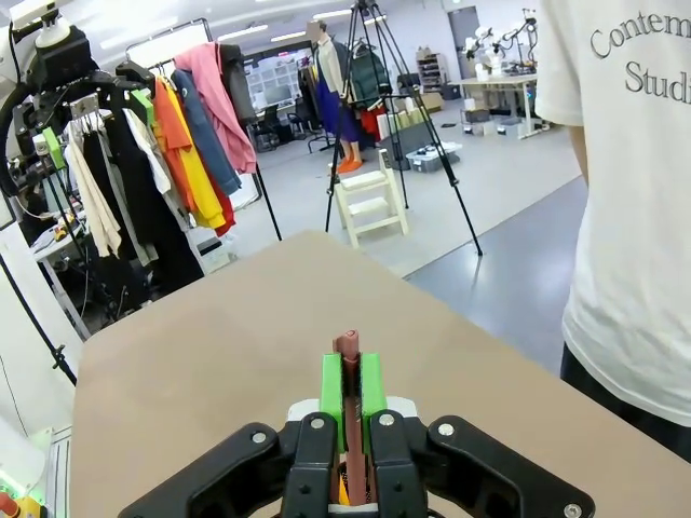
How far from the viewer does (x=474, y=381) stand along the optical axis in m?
0.42

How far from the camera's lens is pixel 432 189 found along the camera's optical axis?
3492mm

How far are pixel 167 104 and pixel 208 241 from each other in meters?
1.94

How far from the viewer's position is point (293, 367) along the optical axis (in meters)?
0.52

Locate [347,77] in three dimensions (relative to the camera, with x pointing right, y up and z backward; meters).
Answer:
(0.018, 1.740, -3.277)

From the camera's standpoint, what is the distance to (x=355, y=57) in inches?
136.28

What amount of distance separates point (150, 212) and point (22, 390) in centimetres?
98.5

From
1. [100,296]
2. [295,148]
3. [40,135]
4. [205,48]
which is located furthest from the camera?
[295,148]

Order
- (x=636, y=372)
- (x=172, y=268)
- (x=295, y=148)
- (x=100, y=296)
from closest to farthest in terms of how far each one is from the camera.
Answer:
(x=636, y=372) → (x=172, y=268) → (x=100, y=296) → (x=295, y=148)

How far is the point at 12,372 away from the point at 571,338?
1780mm

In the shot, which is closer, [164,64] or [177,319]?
[177,319]

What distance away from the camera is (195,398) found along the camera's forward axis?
509mm

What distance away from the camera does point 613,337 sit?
0.45 metres

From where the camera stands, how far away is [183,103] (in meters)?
1.52

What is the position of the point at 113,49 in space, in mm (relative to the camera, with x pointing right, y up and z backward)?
(-2749, 2616, -3570)

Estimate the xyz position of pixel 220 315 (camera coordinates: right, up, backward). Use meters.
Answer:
(-0.225, -0.085, -0.686)

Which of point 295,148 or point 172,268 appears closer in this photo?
point 172,268

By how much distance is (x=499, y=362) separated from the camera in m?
0.43

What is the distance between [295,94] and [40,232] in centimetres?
416.9

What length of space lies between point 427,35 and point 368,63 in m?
2.62

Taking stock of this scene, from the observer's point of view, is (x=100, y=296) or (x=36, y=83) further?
(x=100, y=296)

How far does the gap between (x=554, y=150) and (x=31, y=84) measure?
441.0 cm

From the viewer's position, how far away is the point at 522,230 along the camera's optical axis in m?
2.49
